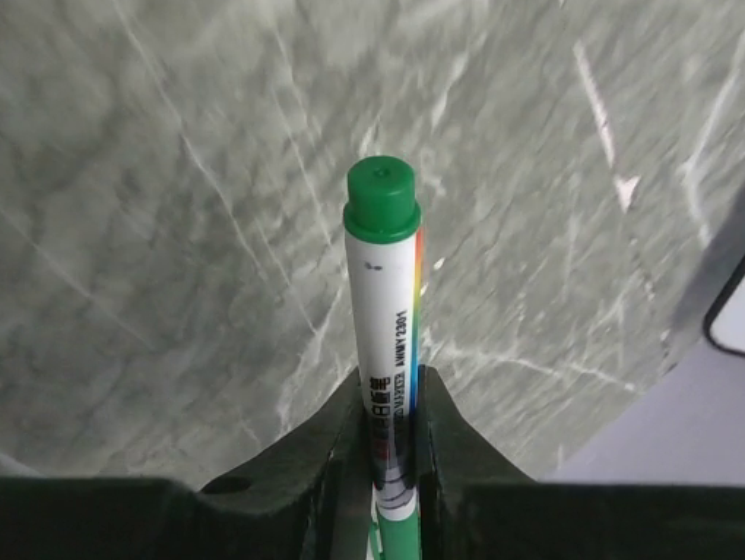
(1) Hey, is the green-ended marker at (x=381, y=209) within 19 centimeters of your fingertips right now?
Solution: Yes.
